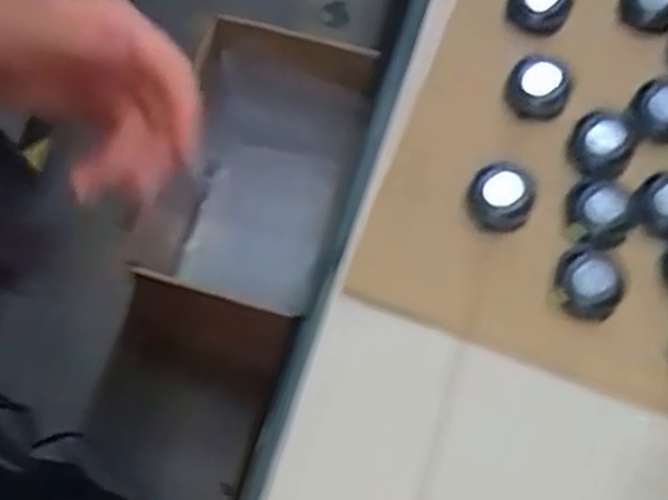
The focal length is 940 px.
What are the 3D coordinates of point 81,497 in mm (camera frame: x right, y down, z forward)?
(-147, 143, 536)

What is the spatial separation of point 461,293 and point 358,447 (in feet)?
0.28

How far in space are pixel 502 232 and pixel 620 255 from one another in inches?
1.96

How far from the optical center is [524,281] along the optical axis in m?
0.40

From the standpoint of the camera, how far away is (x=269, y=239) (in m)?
1.04

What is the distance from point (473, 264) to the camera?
15.95 inches

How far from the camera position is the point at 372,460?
419 millimetres

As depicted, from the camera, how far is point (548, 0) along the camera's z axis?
447mm

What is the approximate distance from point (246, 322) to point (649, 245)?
1.601 ft

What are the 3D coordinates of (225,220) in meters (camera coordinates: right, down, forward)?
(-0.121, -0.032, 1.047)

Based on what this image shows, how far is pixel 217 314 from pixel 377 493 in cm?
44.7

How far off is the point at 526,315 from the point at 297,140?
2.114 ft

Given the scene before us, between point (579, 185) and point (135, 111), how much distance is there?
0.19 metres

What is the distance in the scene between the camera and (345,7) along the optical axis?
1363 mm

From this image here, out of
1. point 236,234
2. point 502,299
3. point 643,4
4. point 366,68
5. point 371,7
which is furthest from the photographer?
point 371,7

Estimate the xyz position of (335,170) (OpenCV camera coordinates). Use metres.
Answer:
(0.002, -0.085, 1.012)

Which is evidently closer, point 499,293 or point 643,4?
point 499,293

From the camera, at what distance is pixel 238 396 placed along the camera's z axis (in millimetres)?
1120

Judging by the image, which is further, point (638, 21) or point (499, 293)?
point (638, 21)

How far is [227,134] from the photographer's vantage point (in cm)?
102.4

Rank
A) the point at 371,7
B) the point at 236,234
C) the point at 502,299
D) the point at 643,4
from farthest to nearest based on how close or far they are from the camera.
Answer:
1. the point at 371,7
2. the point at 236,234
3. the point at 643,4
4. the point at 502,299

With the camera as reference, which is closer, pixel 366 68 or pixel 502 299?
pixel 502 299

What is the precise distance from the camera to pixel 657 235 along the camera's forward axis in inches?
16.06
